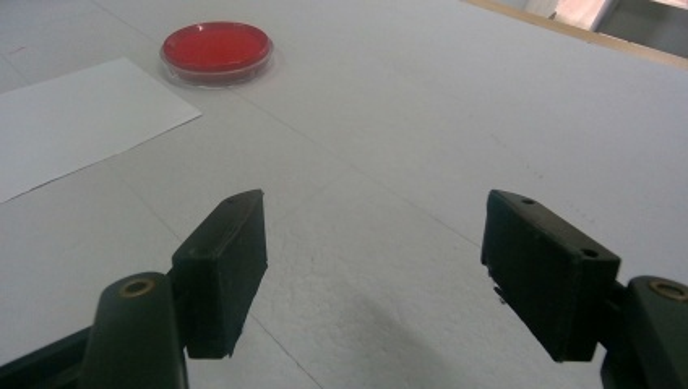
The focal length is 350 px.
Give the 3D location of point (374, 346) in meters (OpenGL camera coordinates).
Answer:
(0.011, -0.056, -0.130)

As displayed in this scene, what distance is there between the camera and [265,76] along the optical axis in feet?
0.844

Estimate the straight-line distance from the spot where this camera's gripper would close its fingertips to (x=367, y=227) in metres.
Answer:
0.056

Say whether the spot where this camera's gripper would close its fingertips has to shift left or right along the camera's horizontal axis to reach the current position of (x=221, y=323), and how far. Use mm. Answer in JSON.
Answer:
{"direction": "left", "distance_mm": 33}

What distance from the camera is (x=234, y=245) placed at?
76 millimetres

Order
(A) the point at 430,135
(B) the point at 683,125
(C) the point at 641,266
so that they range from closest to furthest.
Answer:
(C) the point at 641,266 < (A) the point at 430,135 < (B) the point at 683,125

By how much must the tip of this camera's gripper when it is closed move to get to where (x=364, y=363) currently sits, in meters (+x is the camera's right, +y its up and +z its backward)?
(-0.001, -0.054, -0.013)

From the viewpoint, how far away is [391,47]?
301mm

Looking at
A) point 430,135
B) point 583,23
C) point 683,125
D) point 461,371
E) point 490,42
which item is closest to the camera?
point 461,371

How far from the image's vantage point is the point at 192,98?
234mm

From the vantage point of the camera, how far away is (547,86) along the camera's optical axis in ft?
0.888

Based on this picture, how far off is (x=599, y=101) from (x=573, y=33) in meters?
0.188

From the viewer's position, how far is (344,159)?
7.87 inches

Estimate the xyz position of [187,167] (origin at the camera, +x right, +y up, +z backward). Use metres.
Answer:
(-0.084, 0.014, -0.188)

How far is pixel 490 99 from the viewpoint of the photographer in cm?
25.3

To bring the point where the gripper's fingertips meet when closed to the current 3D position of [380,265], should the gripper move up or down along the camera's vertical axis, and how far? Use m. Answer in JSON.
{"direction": "down", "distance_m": 0.024}

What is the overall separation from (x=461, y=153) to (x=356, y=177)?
0.068 meters

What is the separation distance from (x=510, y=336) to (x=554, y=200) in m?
0.088

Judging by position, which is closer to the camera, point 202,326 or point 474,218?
point 202,326

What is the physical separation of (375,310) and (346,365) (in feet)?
0.079

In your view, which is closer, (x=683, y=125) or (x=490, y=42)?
(x=683, y=125)

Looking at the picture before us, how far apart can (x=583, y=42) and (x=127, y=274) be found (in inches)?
15.94

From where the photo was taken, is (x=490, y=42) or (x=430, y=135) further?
(x=490, y=42)

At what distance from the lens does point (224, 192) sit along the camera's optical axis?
178 millimetres

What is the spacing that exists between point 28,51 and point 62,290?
0.230 metres

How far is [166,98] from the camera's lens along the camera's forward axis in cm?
23.2

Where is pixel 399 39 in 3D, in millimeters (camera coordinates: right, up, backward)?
(50, 138, -313)
